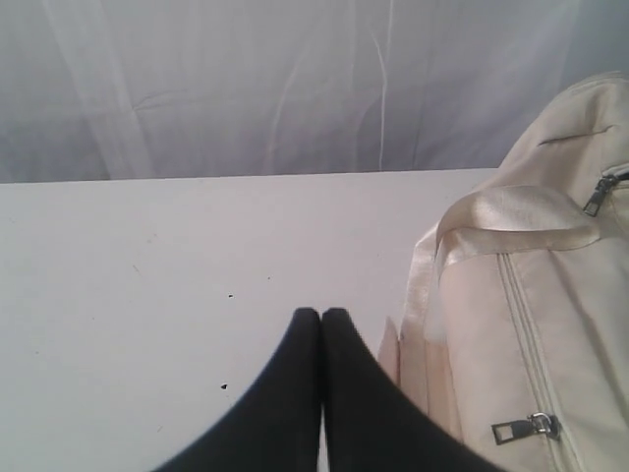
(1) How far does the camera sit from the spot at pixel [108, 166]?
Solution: Looks like 66.7cm.
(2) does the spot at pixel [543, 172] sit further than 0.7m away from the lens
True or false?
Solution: False
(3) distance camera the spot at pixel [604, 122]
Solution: That's 38.9cm.
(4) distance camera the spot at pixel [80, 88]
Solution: Looks like 59.3cm.
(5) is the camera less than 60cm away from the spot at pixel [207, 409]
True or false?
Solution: True
